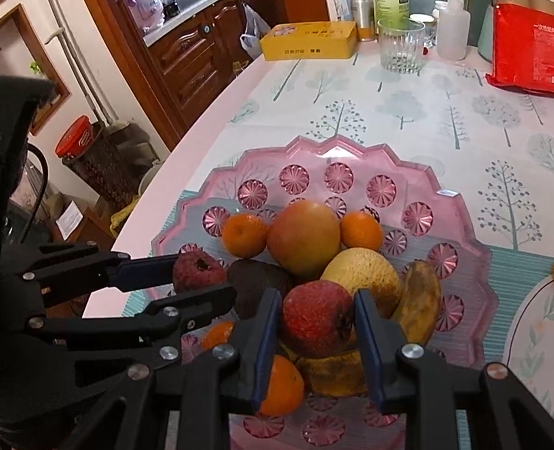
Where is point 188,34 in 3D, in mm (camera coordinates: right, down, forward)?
(-474, -932, 1156)

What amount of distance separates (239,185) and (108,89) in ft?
4.043

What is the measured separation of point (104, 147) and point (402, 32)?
3.894 ft

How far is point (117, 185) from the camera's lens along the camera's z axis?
1193 mm

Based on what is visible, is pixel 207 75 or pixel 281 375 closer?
pixel 281 375

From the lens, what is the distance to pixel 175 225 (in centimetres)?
25.9

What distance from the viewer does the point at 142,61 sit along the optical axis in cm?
91.8

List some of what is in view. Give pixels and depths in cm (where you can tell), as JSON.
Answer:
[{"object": "yellow pear", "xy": [365, 274], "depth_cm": 18.2}, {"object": "yellow tin", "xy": [309, 39], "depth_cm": 46.3}, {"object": "big apple", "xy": [304, 237], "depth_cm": 21.6}, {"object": "browned banana", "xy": [421, 303], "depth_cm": 17.1}, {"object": "drinking glass", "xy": [400, 46]}]

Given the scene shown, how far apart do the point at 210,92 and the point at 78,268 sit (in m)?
1.522

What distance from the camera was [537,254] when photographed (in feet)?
0.676

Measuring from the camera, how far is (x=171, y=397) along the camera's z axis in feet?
0.219

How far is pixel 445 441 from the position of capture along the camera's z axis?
0.039 metres

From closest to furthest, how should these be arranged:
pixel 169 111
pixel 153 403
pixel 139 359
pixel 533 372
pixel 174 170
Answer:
pixel 153 403, pixel 139 359, pixel 533 372, pixel 174 170, pixel 169 111

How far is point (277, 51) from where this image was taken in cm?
50.7

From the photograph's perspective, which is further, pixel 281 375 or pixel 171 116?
pixel 171 116

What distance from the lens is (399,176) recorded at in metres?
0.230

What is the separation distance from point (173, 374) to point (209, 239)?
0.652 feet

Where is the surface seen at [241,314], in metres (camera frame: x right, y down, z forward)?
(-0.028, 0.069, 0.214)
